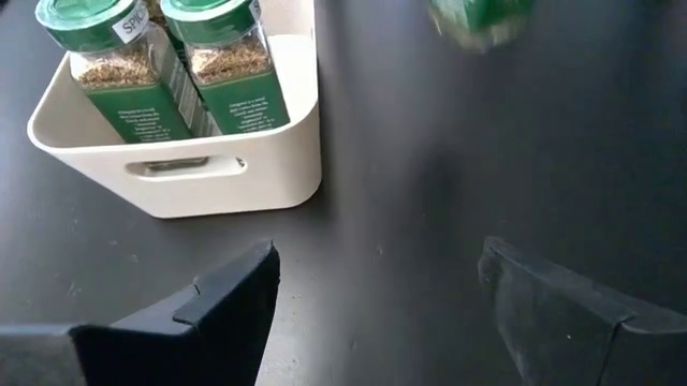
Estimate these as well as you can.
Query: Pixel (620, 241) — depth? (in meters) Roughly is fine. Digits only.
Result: 0.21
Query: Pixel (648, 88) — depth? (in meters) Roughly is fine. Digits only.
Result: 0.27
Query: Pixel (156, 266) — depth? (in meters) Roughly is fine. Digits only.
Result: 0.21
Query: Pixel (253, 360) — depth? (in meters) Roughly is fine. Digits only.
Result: 0.08
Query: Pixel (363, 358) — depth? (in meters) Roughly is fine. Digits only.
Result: 0.18
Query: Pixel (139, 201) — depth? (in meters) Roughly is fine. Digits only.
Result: 0.20
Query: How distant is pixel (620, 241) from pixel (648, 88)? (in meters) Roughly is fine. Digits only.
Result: 0.15
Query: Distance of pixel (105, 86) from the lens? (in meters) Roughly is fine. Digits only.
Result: 0.18
